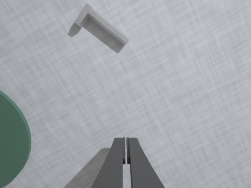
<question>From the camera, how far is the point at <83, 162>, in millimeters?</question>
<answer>Somewhere near 153 millimeters.</answer>
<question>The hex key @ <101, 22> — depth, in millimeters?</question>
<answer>124 millimeters.</answer>
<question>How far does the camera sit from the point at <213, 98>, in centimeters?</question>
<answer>I'd say 14.9 centimeters.</answer>
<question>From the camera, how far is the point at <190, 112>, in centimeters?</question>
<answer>It's about 15.0 centimeters away.</answer>
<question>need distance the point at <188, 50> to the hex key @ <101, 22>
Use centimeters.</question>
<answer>Around 7.1 centimeters, point to point.</answer>
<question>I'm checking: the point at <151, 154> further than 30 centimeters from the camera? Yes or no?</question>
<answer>no</answer>
